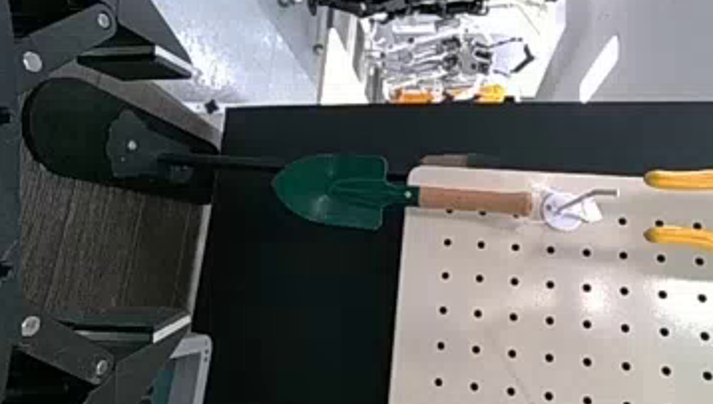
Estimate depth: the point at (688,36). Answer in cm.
Around 199.2 centimeters.
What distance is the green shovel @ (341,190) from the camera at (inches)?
14.6 inches.
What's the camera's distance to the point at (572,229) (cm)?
The point at (572,229) sits about 36.0 centimeters away.
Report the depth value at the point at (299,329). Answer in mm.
Close to 485 millimeters.
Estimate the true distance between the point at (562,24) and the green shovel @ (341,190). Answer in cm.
Approximately 381.9 centimeters.
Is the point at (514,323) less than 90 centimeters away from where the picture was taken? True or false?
true
